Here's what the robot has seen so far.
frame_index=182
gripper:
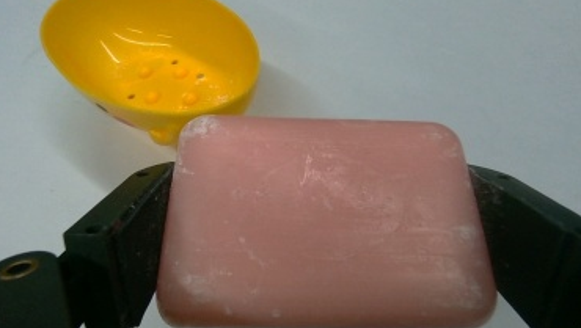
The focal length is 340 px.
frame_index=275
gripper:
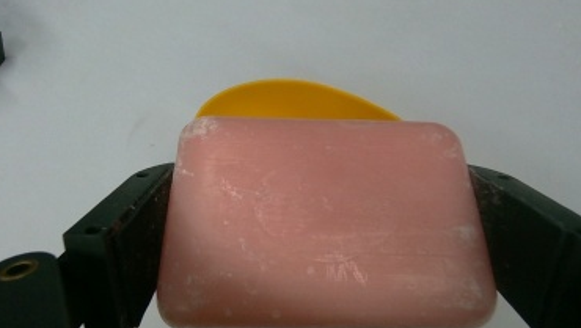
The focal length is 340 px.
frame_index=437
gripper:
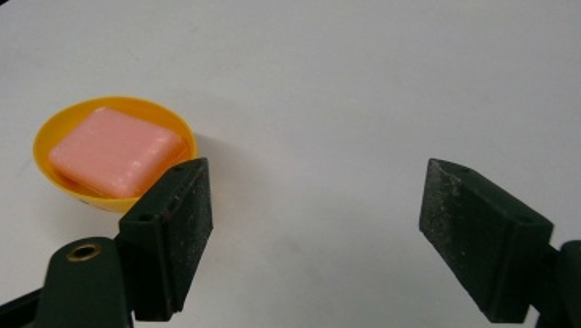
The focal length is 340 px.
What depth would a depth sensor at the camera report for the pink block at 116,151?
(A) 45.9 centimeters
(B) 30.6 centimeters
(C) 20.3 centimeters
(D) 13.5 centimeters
(C) 20.3 centimeters
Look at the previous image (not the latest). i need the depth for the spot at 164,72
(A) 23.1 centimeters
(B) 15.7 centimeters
(A) 23.1 centimeters
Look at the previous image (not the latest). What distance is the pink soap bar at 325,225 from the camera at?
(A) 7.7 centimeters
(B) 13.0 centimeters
(A) 7.7 centimeters
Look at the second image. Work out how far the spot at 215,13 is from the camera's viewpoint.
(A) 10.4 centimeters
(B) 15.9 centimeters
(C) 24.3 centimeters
(C) 24.3 centimeters
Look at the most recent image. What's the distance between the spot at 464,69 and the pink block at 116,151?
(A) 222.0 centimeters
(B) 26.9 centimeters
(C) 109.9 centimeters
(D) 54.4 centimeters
(B) 26.9 centimeters
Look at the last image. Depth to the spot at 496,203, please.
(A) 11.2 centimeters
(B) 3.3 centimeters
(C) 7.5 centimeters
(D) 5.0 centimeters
(C) 7.5 centimeters
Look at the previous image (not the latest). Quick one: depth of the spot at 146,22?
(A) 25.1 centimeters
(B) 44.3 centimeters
(A) 25.1 centimeters
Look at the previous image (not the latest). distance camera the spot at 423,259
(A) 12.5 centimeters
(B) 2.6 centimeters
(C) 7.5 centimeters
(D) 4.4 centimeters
(C) 7.5 centimeters
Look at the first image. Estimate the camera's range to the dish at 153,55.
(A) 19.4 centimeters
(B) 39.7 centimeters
(A) 19.4 centimeters
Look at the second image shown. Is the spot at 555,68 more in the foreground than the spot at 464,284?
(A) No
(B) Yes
(A) No
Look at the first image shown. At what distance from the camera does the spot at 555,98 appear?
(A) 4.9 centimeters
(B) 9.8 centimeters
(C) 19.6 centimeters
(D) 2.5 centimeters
(C) 19.6 centimeters
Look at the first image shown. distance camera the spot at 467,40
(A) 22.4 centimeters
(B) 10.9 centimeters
(A) 22.4 centimeters
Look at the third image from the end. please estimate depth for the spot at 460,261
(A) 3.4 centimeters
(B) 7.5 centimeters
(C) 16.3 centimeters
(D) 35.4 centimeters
(B) 7.5 centimeters
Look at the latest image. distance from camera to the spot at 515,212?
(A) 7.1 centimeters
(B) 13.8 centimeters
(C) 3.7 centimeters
(A) 7.1 centimeters
